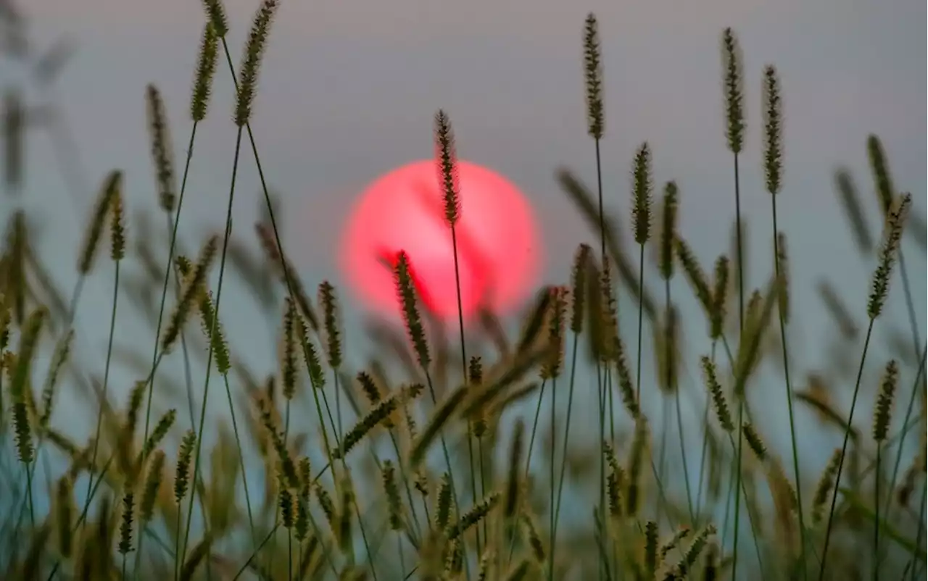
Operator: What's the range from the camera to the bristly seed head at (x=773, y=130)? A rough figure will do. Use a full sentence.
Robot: The scene depth at the bristly seed head at (x=773, y=130) is 999 mm.
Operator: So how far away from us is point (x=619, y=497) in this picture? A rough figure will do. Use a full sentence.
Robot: The camera is separated from point (x=619, y=497) by 963 mm.
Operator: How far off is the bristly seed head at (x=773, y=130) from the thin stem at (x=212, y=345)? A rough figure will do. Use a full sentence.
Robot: The thin stem at (x=212, y=345) and the bristly seed head at (x=773, y=130) sit about 330 mm from each other.
